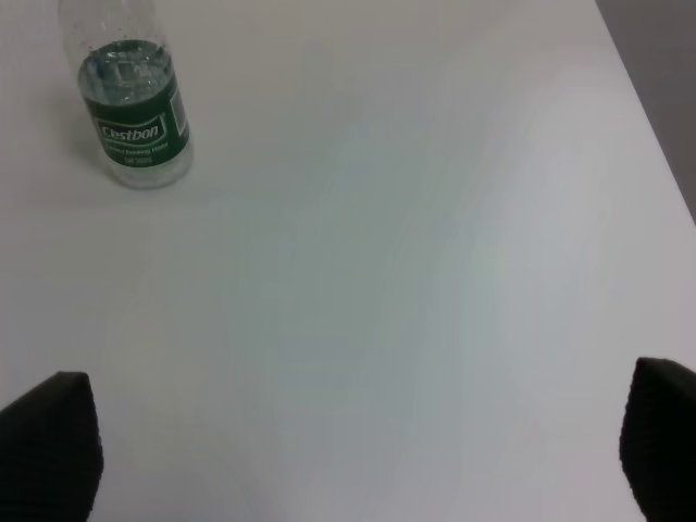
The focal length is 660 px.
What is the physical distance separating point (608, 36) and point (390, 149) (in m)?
0.273

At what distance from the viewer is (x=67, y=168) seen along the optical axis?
0.439 metres

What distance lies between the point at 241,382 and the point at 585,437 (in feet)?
0.624

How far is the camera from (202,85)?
50.4 cm

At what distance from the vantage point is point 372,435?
1.155ft

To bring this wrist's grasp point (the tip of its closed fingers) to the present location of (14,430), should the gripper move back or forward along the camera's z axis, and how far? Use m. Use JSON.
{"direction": "back", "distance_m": 0.026}

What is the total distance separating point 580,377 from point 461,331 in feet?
0.237

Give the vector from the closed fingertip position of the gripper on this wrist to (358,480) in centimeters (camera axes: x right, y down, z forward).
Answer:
(0.2, 8.1, 21.6)

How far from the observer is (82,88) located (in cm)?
38.0

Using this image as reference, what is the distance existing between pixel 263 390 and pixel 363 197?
159 millimetres

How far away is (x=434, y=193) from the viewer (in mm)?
465

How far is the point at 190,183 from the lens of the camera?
0.445 meters

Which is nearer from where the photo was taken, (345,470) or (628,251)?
(345,470)

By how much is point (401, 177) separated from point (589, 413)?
199 millimetres

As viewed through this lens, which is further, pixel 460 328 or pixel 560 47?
pixel 560 47

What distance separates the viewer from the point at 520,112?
527 mm

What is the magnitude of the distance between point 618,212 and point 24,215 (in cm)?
39.5

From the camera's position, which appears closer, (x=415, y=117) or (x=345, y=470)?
(x=345, y=470)

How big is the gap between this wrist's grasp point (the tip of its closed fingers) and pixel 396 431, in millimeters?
244

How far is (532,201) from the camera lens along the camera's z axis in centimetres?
47.1

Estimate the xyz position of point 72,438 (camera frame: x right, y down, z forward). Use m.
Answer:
(-0.045, 0.029, 0.109)

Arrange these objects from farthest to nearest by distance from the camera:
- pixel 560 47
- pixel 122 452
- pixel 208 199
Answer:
pixel 560 47 > pixel 208 199 > pixel 122 452

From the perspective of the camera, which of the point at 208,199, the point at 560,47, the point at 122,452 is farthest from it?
the point at 560,47

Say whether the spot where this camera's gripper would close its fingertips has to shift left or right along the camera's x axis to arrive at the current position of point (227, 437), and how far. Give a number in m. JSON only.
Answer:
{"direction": "left", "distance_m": 0.065}

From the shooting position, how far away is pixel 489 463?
1.149 ft

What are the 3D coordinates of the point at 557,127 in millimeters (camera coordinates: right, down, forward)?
(162, -105, 521)

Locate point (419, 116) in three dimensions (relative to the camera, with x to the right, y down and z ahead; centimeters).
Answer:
(5.3, -11.1, 51.2)
